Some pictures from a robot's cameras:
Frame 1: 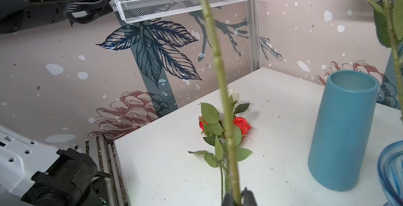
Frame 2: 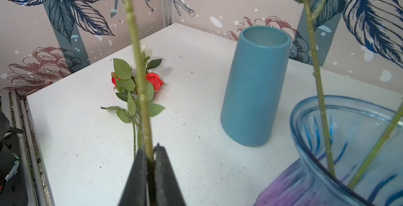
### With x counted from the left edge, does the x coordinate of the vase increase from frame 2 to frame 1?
yes

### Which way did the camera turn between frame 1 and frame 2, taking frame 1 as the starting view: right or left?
right

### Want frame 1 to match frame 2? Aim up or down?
down

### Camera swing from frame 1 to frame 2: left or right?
right

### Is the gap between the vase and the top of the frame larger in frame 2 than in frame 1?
no

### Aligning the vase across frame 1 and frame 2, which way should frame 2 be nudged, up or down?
down

